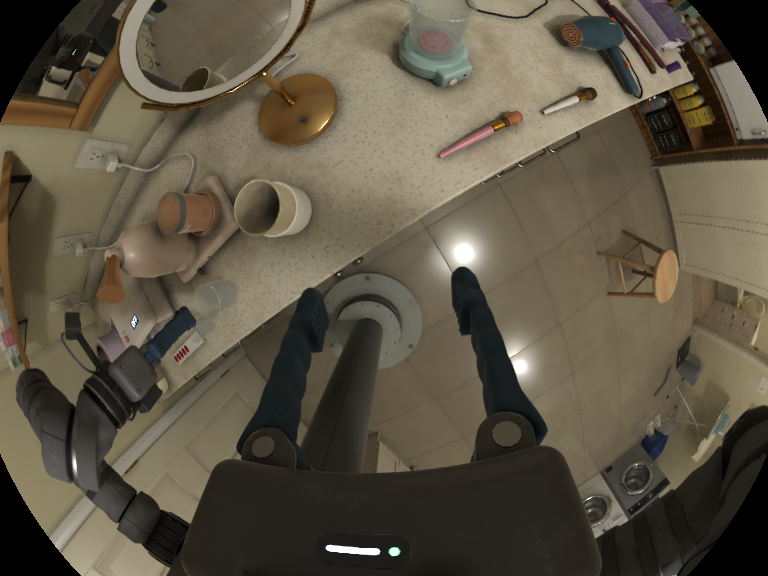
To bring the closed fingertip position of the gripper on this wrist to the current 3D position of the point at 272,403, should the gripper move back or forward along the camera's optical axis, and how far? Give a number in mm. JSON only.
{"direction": "back", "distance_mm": 90}

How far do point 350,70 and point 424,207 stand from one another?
27.3 cm

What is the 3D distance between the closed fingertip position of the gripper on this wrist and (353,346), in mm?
750

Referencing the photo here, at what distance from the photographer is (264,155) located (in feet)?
1.146

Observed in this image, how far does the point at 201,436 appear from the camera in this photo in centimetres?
83.4

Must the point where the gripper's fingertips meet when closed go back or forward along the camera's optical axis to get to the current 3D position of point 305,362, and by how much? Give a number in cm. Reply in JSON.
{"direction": "back", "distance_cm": 4.7}

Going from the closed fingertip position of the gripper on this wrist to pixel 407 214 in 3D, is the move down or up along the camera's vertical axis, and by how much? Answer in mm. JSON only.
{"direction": "up", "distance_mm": 117}

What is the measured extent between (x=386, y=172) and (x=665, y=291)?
5.112ft

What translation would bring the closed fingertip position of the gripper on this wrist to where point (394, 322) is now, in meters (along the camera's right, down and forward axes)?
(0.047, 0.154, 0.995)

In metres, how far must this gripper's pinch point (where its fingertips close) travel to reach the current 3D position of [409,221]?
0.220

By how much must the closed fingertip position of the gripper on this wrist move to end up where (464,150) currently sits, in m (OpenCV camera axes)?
(0.121, -0.218, 0.156)

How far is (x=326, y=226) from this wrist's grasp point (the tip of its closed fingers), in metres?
0.240

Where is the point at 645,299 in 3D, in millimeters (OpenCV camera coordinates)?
(2004, 88, 1182)

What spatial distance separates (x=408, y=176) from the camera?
0.349 meters

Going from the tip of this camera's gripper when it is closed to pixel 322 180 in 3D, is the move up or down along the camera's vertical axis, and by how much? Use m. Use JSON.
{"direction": "up", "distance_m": 0.173}

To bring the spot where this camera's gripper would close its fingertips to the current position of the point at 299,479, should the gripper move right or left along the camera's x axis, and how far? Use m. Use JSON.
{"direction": "left", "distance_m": 0.023}

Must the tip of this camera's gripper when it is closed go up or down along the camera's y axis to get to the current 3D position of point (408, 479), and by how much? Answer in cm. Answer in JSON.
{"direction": "down", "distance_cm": 3.6}

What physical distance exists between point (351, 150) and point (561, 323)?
152.6 centimetres

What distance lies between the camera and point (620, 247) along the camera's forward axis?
112.2 centimetres

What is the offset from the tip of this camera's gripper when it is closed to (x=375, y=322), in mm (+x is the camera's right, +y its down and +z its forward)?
(-42, 151, 974)
